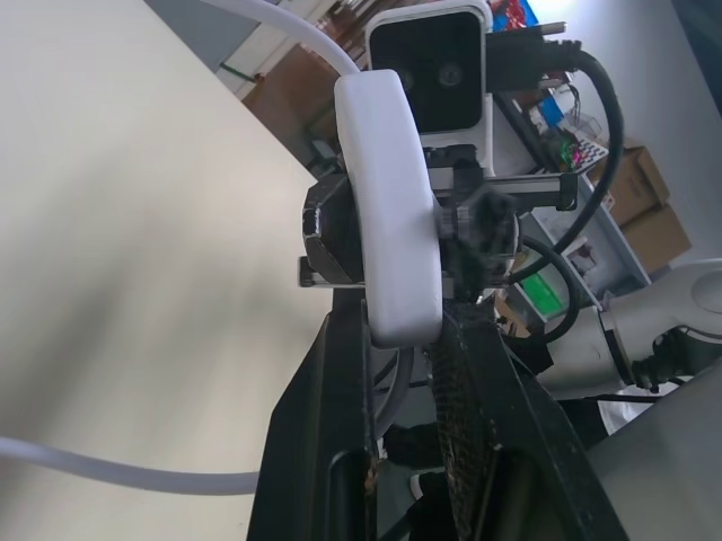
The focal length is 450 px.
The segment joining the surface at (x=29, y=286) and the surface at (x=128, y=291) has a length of 6.0 cm.
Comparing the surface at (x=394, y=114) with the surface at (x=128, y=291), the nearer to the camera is the surface at (x=394, y=114).
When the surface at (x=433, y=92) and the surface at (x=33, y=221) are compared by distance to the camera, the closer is the surface at (x=433, y=92).
